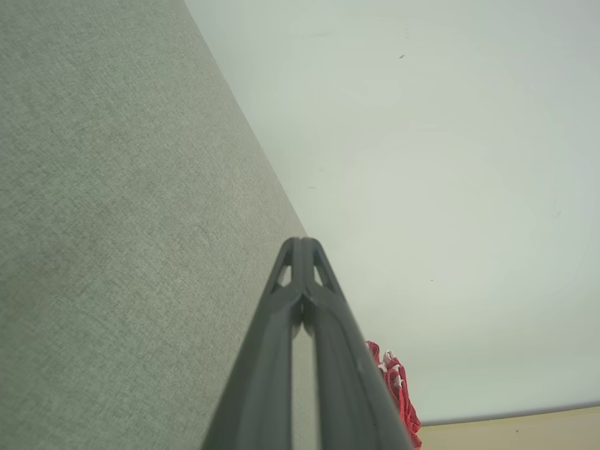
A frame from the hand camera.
From the viewpoint of this shot, is the spot at x=270, y=85 under 26 centimeters away?
No.

What's the camera depth reading for the spot at x=509, y=378?
About 103.4 centimeters from the camera.

Am I right that the spot at x=265, y=247 is closer to the camera than the spot at x=565, y=51, or not?
Yes.

How much farther from the camera is the spot at x=354, y=277 than the spot at x=157, y=209?
By about 62.6 centimeters.

